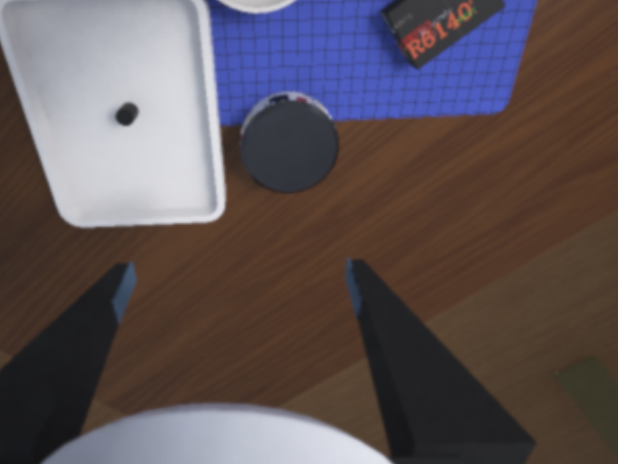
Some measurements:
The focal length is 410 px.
Operator: What's the range from the camera to the cap at (127,113)? A rough figure will do.
Robot: Approximately 13 inches.
Operator: distance from camera to the box at (443,5)? A rough figure will do.
Robot: Roughly 12 inches.
Operator: What is the depth value of the can at (289,143)? A rough figure will do.
Robot: It's 13 inches away.
Operator: Tell me the distance between the camera and the tray at (110,71). A rough figure will do.
Robot: Looks like 12 inches.
Operator: Could you estimate how far the surface at (307,154) is from the camera? A rough figure will do.
Robot: 14 inches, roughly.
Operator: The surface at (595,7) — depth? A rough figure will do.
Robot: Roughly 14 inches from the viewpoint.
Operator: I need the actual distance from the box at (443,5) to the can at (289,143), not the on-screen one. A rough figure will do.
Robot: Just about 6 inches.
